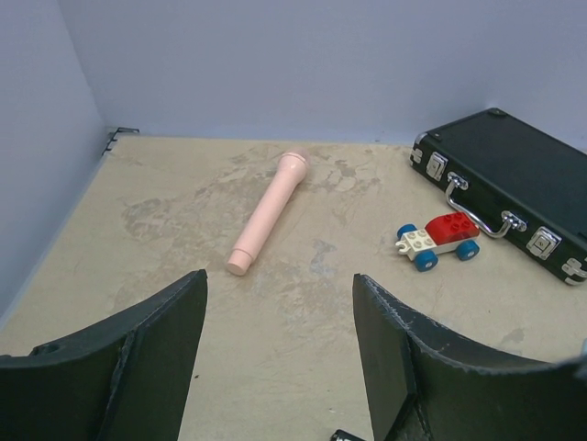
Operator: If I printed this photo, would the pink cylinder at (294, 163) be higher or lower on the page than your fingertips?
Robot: higher
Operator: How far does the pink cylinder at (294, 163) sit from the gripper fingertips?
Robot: 400 millimetres
